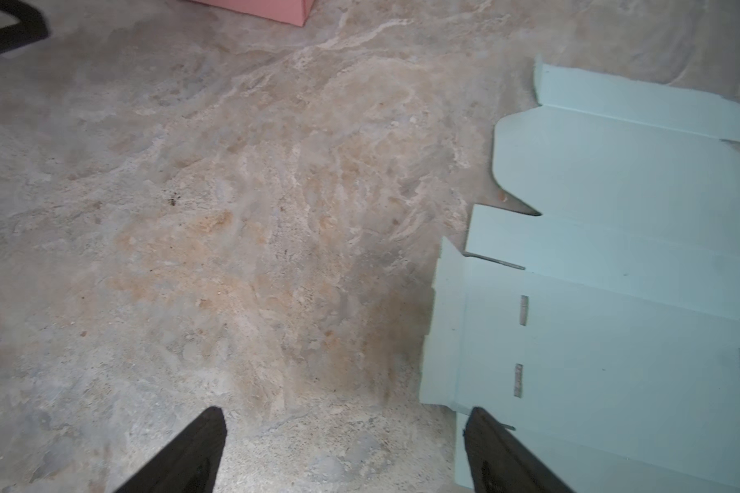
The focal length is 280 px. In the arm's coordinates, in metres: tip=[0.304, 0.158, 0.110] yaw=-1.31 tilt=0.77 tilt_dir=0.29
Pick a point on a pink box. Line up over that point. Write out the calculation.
Pink box: pixel (289, 14)
Spot straight below the gripper: (340, 391)
Error right in the image ≈ -0.045 m
Error up in the image ≈ 0.304 m
Image right, in the arm's axes = (cos(yaw), sin(yaw)) = (cos(-1.31), sin(-1.31)) = (0.258, -0.966)
Image up, in the arm's axes = (-sin(yaw), cos(yaw)) = (0.966, 0.258)
Move = error right × image right + error up × image up = -0.045 × (0.258, -0.966) + 0.304 × (0.966, 0.258) = (0.282, 0.122) m
Goal = tip + move = (0.304, 0.158) + (0.282, 0.122) = (0.586, 0.280) m
Length of the move = √(0.282² + 0.122²) = 0.307 m
Lined up already (within 0.02 m)? 0.307 ≥ 0.02, so no
